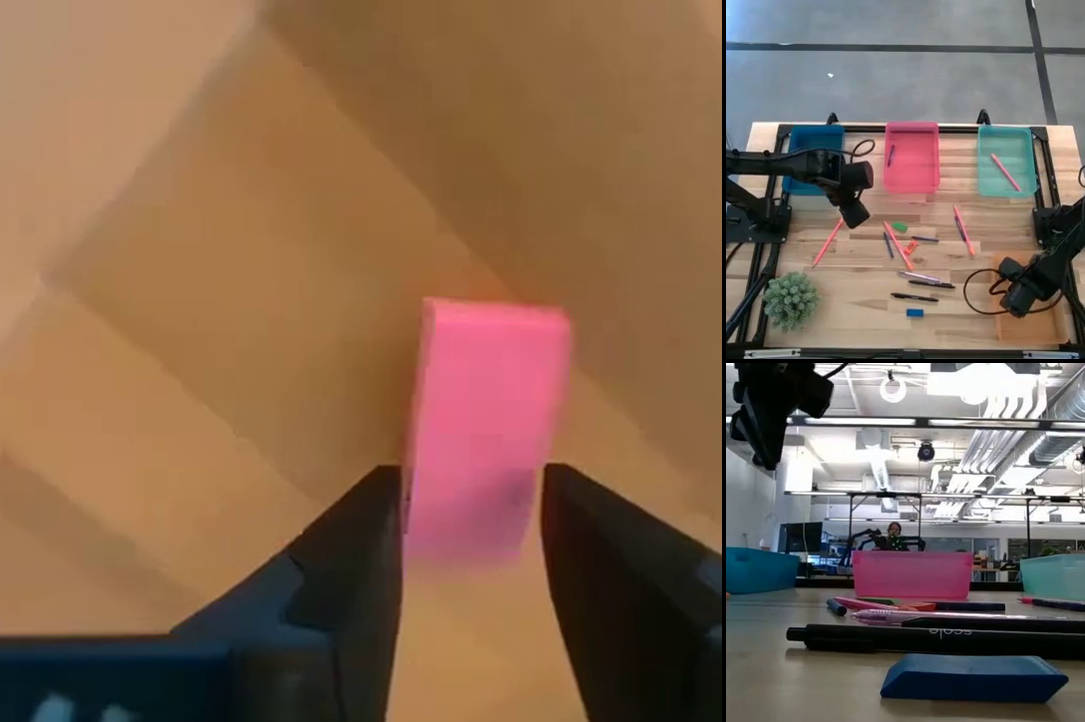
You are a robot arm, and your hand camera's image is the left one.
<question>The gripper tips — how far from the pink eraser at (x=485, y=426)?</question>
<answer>about 0.012 meters</answer>
